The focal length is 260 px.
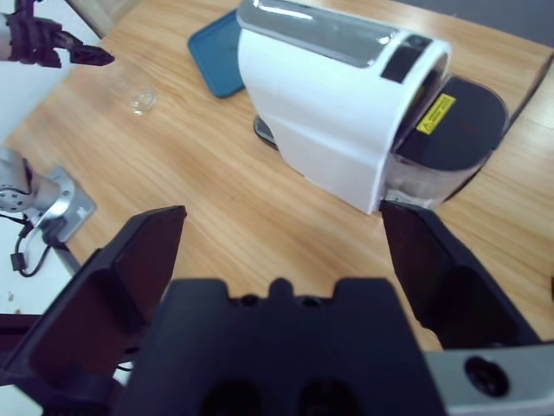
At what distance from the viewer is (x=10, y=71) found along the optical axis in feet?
2.08

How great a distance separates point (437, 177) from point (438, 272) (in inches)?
7.14

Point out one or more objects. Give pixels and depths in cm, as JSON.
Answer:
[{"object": "machine", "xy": [347, 104], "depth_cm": 22.8}]

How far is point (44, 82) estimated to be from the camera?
708 mm

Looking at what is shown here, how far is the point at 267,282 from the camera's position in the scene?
1.278 feet

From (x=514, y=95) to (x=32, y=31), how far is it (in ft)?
2.38

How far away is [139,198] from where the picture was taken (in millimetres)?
504

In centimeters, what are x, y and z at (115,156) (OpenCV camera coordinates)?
(-36.7, -13.8, 55.9)

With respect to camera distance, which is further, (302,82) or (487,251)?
(487,251)

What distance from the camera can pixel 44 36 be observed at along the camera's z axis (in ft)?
1.17

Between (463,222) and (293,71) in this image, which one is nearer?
(293,71)

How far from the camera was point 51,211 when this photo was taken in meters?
0.50

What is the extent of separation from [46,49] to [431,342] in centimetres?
66.3

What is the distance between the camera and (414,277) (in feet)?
0.30

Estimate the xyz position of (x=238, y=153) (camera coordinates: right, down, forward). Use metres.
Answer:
(-0.085, -0.124, 0.483)

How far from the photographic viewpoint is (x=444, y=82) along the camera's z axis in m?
0.24

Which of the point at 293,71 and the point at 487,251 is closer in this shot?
the point at 293,71
